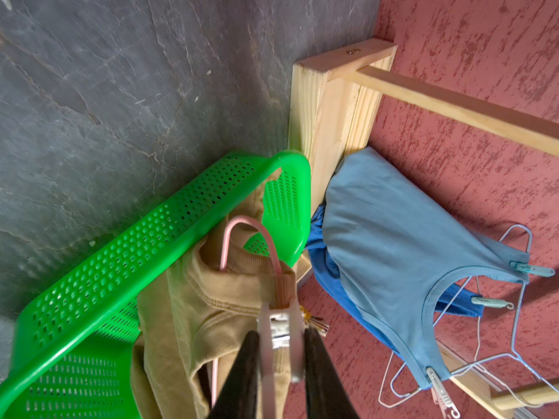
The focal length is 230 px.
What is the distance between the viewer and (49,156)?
0.191 m

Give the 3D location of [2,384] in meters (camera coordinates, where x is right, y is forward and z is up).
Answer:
(-0.185, 0.159, -0.110)

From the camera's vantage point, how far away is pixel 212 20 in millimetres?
230

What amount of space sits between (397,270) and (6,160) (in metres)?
0.602

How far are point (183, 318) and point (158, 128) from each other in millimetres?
176

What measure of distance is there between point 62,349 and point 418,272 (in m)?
0.567

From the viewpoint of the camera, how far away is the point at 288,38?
307mm

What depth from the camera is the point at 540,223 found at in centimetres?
43.6

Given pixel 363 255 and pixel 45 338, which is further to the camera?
pixel 363 255

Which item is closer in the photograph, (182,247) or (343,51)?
(182,247)

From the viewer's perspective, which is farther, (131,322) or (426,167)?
(426,167)

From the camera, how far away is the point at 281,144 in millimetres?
412

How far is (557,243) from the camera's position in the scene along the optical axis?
1.428 feet

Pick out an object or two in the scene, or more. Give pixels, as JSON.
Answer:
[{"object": "white clothespin", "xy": [278, 326]}]

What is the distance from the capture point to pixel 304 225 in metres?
0.427

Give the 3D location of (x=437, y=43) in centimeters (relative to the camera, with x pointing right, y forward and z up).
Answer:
(27.7, 40.6, 27.2)

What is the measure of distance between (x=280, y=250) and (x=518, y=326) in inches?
25.61

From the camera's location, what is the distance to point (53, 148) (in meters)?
0.191
